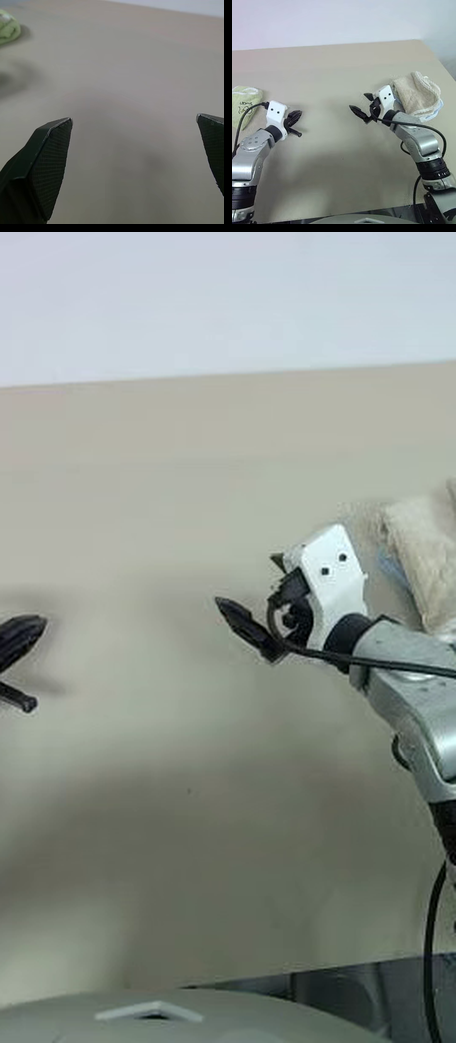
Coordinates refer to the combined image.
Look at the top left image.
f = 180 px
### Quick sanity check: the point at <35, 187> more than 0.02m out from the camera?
yes

